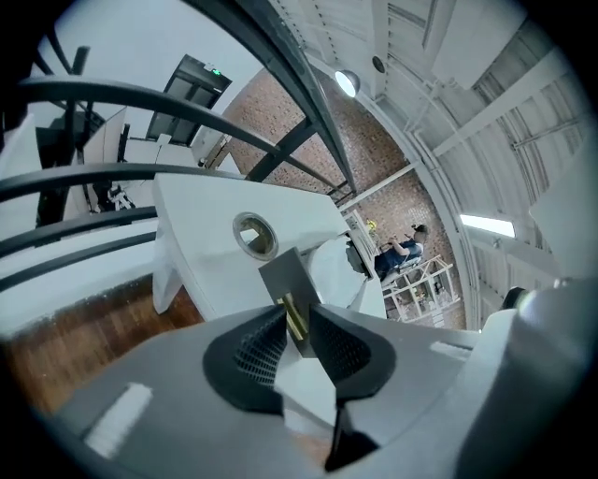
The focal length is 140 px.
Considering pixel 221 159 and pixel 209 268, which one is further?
pixel 221 159

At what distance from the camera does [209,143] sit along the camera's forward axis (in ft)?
12.827

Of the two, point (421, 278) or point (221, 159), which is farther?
point (221, 159)

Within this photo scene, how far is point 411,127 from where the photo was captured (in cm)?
185.3

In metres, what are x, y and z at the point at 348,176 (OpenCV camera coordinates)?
(0.486, -0.586, 1.265)

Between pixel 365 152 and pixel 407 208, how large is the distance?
1499 millimetres

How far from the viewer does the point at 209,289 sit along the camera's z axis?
103 mm

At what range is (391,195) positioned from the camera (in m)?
2.652

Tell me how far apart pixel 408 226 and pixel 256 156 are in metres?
4.203

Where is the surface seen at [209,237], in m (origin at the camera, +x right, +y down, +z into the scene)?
(-0.085, 0.000, 0.125)

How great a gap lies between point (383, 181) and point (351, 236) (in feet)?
9.947

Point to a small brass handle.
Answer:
(293, 316)

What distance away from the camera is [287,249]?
21.9 centimetres

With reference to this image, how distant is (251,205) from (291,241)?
0.088 metres

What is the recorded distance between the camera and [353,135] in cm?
265.4

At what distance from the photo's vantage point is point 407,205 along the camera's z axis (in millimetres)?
2550

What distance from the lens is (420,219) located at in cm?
249.3

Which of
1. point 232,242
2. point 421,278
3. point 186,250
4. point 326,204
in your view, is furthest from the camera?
point 421,278
